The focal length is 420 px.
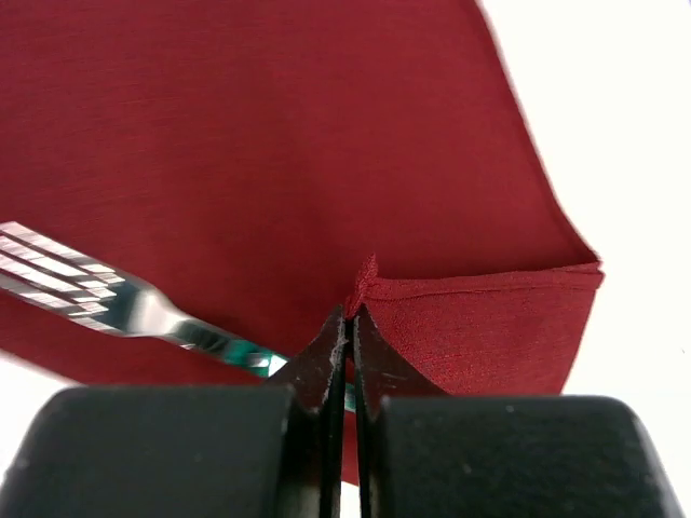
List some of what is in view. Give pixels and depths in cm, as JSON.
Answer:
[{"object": "fork", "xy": [76, 283], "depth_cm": 17.9}, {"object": "napkin", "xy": [270, 130], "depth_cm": 23.1}]

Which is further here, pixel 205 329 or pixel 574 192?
pixel 574 192

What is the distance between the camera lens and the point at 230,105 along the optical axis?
225 mm

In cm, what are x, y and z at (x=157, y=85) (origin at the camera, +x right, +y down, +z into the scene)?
(-9.8, -8.8, 21.2)

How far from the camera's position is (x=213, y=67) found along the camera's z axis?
0.741ft

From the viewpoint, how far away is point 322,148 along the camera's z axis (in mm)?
241

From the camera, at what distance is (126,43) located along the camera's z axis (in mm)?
210

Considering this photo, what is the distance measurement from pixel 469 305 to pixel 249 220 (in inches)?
5.42

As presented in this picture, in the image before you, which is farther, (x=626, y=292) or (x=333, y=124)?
(x=626, y=292)

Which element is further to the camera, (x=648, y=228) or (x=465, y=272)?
(x=648, y=228)

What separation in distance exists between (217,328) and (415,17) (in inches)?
9.75

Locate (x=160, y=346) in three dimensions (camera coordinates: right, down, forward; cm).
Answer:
(-8.5, 3.8, 18.6)

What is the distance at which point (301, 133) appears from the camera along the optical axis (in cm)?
23.8

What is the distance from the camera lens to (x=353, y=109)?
0.256 meters

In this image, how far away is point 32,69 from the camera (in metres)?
0.191

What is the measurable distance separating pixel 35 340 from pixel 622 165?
1.376 ft

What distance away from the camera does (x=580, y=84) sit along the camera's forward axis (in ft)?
1.172

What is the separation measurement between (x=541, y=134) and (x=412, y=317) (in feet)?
0.626
